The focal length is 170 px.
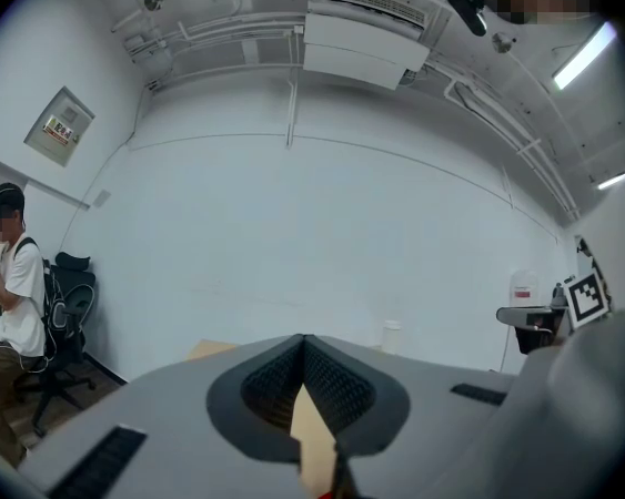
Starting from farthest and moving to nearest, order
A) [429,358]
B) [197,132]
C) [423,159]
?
[423,159], [197,132], [429,358]

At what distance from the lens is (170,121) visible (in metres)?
1.04

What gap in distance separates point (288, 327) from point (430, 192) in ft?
4.61

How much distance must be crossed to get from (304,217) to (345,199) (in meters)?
0.30

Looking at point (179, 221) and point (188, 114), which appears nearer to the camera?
point (179, 221)

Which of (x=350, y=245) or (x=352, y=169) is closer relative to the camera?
(x=350, y=245)

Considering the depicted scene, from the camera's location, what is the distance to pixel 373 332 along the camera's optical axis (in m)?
0.91

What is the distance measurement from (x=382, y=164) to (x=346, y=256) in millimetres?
763

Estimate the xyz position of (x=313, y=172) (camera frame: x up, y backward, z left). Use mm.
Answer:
(513, -1060, -12)

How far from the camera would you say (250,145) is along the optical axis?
105.6cm

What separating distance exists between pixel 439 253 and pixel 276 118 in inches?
62.78

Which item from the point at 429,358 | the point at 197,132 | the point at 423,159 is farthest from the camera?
the point at 423,159

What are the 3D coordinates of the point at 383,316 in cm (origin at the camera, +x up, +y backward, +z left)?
(-40.2, -93.6, -43.3)

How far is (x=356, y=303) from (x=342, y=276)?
178 millimetres

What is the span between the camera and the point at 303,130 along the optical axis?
44.43 inches

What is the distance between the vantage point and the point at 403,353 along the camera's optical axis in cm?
90.2

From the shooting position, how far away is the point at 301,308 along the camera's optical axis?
0.90 m

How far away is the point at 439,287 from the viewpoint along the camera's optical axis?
100.9cm

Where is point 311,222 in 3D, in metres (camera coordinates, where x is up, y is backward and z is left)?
(0.163, -0.993, 0.006)

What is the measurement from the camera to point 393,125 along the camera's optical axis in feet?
4.11

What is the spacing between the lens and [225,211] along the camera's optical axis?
953 millimetres

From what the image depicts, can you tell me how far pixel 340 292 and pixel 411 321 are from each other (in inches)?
20.51
